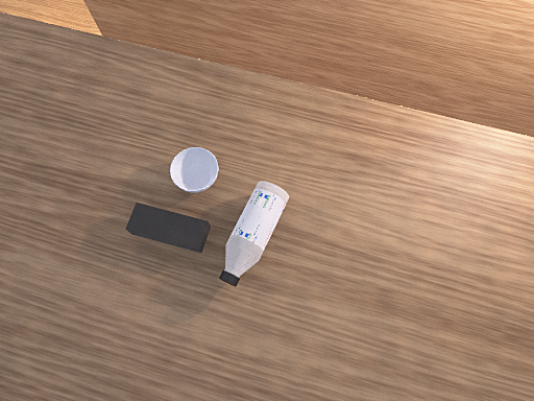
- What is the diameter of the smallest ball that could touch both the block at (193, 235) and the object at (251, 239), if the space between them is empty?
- 39mm
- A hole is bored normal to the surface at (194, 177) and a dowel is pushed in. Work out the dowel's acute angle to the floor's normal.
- 0 degrees
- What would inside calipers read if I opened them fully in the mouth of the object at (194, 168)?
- 79mm
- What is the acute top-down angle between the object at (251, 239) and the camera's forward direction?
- 26 degrees
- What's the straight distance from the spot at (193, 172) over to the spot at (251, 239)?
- 179mm
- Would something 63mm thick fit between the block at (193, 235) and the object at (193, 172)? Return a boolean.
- false
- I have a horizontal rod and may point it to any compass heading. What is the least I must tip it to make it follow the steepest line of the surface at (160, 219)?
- 0 degrees
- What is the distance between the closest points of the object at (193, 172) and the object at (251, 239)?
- 67mm
